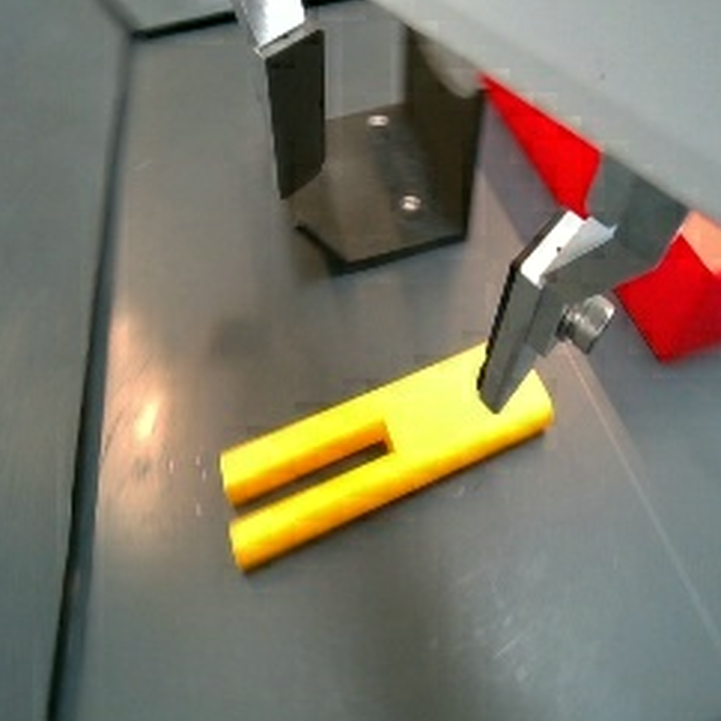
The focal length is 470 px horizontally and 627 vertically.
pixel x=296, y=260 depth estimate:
28.8 centimeters
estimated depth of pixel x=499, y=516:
20.6 centimeters
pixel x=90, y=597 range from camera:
19.7 centimeters
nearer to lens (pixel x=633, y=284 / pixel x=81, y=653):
pixel x=81, y=653
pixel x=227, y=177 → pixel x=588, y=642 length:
29.9 centimeters
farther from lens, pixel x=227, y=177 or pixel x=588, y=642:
pixel x=227, y=177
